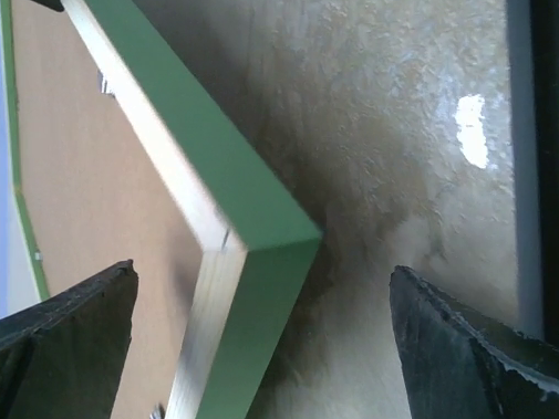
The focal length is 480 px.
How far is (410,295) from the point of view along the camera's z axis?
0.126 meters

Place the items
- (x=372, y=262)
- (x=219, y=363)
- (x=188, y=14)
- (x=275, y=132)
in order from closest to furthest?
(x=219, y=363), (x=372, y=262), (x=275, y=132), (x=188, y=14)

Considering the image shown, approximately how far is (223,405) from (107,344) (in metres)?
0.039

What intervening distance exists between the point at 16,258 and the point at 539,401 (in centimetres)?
67.1

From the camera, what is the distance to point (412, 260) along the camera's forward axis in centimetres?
15.6

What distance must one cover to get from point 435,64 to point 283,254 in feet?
0.283

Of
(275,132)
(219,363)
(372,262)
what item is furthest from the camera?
(275,132)

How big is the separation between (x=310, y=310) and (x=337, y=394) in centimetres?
3.3

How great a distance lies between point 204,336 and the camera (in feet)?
0.401

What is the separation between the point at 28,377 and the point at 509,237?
121 mm

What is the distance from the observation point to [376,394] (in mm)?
168

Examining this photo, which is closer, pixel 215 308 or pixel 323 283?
pixel 215 308

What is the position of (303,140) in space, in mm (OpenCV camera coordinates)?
(10, -28, 196)

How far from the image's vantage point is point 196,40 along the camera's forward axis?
0.261 meters

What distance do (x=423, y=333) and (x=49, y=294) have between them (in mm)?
460

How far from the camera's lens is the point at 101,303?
0.388ft

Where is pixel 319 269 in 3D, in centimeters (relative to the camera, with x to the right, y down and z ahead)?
(1.6, 2.4, 18.9)

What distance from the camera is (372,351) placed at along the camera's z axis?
16.9cm

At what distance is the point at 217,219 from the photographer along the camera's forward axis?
0.106 meters

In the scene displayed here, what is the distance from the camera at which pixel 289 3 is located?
0.665 feet

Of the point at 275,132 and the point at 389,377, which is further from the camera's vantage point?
the point at 275,132

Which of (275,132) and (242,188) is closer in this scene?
(242,188)

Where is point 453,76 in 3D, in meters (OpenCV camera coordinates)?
(0.054, -0.041, 0.144)
